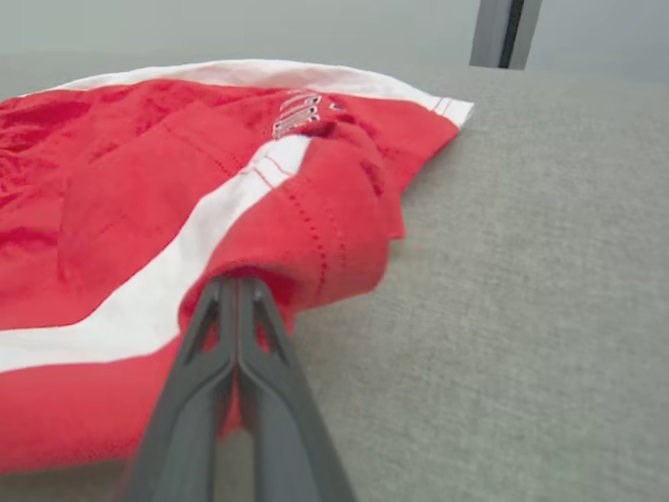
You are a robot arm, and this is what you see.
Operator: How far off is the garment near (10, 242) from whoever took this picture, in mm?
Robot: 199mm
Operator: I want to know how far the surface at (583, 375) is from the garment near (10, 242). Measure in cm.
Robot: 23.5cm
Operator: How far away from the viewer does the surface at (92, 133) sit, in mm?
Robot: 247mm
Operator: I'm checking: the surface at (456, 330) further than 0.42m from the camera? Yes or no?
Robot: no
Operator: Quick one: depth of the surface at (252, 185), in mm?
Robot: 129mm
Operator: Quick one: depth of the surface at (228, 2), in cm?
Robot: 68.0cm
